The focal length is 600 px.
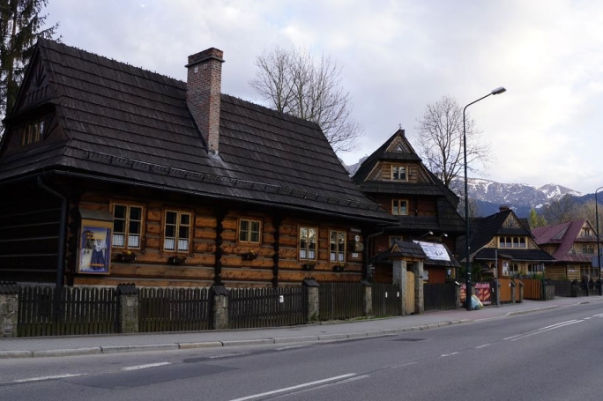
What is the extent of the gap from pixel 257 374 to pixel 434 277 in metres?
32.1

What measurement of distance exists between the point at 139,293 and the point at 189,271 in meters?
4.47

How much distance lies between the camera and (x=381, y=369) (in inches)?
455

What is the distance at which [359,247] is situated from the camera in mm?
28309

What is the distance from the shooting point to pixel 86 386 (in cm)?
921

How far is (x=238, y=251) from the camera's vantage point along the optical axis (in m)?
23.1

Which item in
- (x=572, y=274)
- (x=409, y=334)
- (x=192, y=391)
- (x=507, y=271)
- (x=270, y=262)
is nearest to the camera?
(x=192, y=391)

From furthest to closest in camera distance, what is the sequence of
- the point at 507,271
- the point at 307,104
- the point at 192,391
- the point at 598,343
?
the point at 507,271 > the point at 307,104 > the point at 598,343 > the point at 192,391

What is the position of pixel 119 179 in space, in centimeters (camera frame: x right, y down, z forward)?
(-549, -64, 1800)

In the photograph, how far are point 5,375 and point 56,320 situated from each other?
206 inches

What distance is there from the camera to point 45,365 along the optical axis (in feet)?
36.9

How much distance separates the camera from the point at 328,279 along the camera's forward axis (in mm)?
27311

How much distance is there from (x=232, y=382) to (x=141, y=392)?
5.21 feet

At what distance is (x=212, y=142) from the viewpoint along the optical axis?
2345 centimetres

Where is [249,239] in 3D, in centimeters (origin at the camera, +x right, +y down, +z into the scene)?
(-204, 153, 2364)

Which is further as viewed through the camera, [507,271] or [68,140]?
[507,271]

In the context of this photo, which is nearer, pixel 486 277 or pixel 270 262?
pixel 270 262

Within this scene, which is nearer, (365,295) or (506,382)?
(506,382)

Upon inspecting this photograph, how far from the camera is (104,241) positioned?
18.1 metres

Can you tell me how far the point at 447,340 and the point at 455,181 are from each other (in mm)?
46261

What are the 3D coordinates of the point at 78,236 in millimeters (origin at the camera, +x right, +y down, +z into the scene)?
(-6595, 1071, 17697)

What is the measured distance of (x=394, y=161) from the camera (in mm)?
44245

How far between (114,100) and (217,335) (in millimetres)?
9506
